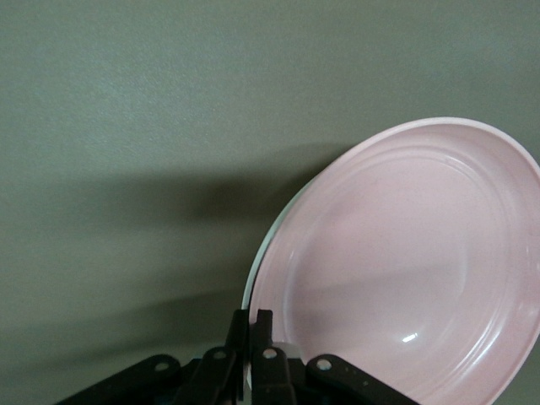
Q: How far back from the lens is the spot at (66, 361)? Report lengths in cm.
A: approx. 17.2 centimetres
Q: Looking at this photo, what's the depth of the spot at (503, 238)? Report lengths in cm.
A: approx. 18.4 centimetres
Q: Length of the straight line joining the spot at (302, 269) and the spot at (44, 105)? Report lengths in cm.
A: approx. 14.5 centimetres
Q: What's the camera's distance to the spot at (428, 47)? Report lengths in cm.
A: approx. 19.0 centimetres
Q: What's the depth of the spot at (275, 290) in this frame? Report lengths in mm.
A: approx. 159 millimetres
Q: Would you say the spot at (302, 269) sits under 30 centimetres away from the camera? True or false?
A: true
